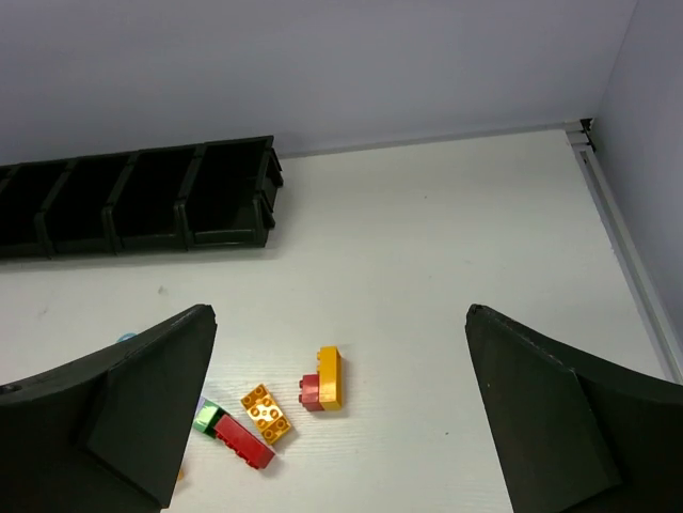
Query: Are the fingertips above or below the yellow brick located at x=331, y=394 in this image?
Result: Above
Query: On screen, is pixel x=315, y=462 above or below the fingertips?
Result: Below
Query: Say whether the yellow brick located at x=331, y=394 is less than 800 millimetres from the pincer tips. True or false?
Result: True
